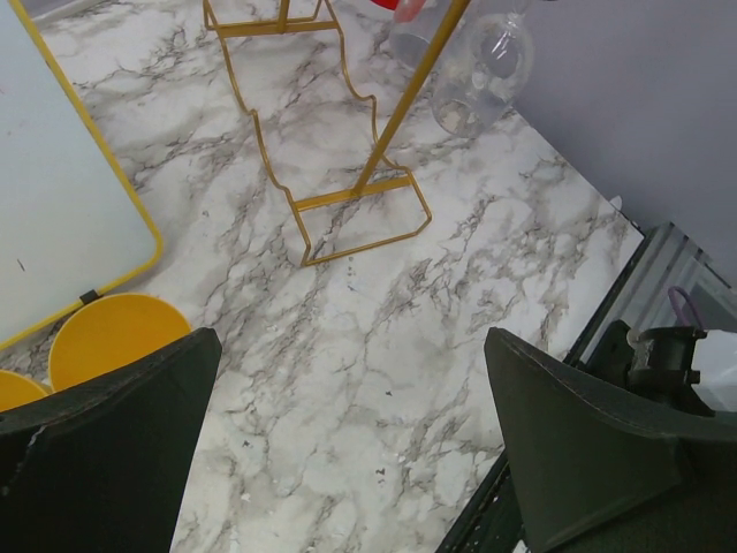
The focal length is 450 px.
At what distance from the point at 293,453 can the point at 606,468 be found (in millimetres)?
407

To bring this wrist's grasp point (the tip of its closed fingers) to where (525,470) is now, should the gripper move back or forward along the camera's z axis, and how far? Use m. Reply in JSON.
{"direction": "back", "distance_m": 0.036}

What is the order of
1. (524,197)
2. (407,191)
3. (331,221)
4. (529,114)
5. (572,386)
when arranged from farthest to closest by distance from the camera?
1. (529,114)
2. (524,197)
3. (407,191)
4. (331,221)
5. (572,386)

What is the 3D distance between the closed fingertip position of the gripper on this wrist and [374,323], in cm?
35.9

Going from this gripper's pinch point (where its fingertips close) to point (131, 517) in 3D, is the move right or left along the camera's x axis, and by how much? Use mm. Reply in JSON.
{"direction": "left", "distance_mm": 45}

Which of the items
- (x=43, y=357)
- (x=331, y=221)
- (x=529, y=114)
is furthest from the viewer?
(x=529, y=114)

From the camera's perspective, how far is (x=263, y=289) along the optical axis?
483mm

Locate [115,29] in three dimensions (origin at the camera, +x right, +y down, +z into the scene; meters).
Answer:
(-0.306, -0.301, 0.532)

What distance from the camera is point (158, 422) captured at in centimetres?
10.7

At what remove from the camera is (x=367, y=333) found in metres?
0.501

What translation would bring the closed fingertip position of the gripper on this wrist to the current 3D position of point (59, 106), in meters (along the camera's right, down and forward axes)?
(-0.226, -0.150, 0.183)

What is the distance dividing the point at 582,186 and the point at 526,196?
0.350 ft

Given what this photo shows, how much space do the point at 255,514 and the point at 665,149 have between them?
68.3 centimetres

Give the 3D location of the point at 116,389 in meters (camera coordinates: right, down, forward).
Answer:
(-0.053, 0.022, 0.093)

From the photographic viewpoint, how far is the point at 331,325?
0.492m

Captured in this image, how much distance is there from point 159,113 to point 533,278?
19.66 inches

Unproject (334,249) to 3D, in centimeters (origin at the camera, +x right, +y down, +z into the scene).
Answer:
(-4.4, -3.8, 52.2)

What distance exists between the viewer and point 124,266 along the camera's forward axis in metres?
0.412

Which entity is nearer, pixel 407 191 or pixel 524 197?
pixel 407 191

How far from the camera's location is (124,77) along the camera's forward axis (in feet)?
1.689

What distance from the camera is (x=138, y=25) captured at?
0.542m

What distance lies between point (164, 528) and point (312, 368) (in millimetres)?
362

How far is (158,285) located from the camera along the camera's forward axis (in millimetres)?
453

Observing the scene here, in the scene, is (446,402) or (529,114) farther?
(529,114)

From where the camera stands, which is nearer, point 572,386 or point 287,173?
point 572,386

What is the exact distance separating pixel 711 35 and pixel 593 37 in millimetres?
127

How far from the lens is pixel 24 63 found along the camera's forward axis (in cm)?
31.1
